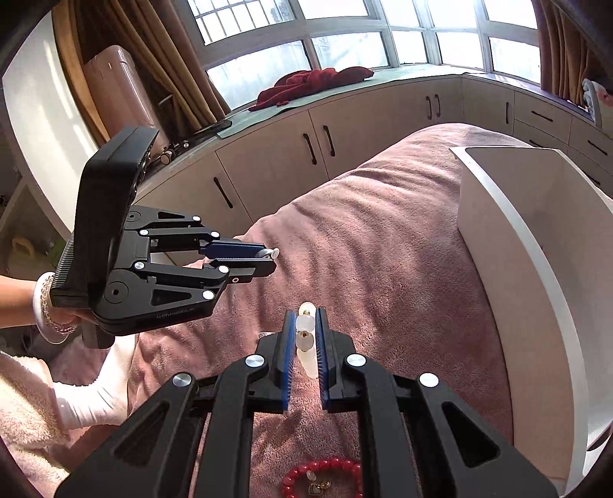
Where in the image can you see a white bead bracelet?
[307, 337]

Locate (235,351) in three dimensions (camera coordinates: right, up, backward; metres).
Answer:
(-0.078, -0.105, -0.236)

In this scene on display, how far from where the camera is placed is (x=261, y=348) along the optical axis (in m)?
0.088

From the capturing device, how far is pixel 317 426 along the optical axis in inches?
6.45

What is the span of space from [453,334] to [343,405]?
0.533ft

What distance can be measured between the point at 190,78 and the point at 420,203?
3.518 ft

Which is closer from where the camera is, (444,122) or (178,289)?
(178,289)

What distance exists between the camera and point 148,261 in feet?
0.460

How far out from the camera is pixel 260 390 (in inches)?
2.60

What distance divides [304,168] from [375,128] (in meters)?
0.366

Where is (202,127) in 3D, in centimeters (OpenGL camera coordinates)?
(-47.1, 58.0, -88.1)

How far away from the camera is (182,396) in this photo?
0.054 meters

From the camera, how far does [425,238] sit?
9.72 inches

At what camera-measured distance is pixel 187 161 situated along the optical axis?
65.6 cm

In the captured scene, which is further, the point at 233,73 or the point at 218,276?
the point at 233,73

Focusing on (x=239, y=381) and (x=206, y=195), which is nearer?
(x=239, y=381)

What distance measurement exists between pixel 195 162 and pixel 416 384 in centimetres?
79.3

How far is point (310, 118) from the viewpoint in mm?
736
